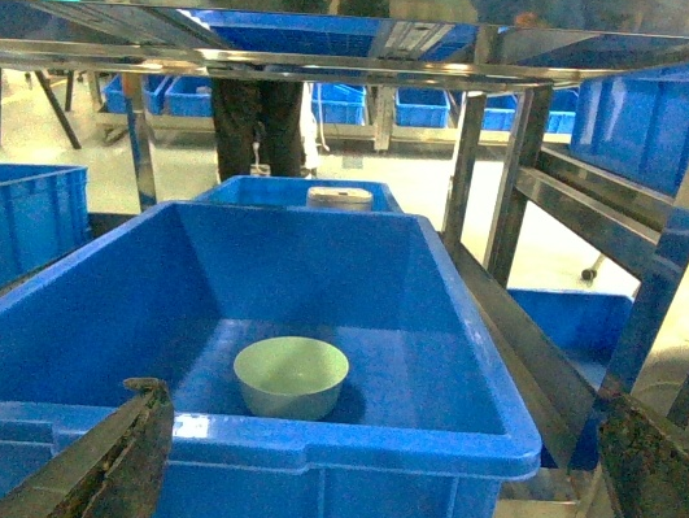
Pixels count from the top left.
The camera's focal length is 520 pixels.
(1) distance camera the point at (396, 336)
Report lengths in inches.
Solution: Looks like 28.4in.
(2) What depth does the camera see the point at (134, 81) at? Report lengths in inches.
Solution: I'd estimate 38.4in.
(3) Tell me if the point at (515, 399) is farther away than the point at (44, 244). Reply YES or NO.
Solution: NO
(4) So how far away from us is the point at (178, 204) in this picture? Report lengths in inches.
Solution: That's 27.6in.
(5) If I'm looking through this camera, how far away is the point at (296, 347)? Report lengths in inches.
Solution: Looks like 23.5in.
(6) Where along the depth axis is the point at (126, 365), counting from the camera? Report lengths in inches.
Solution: Roughly 21.5in from the viewpoint.
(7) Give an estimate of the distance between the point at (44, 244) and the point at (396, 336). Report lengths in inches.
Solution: Around 27.1in, point to point.
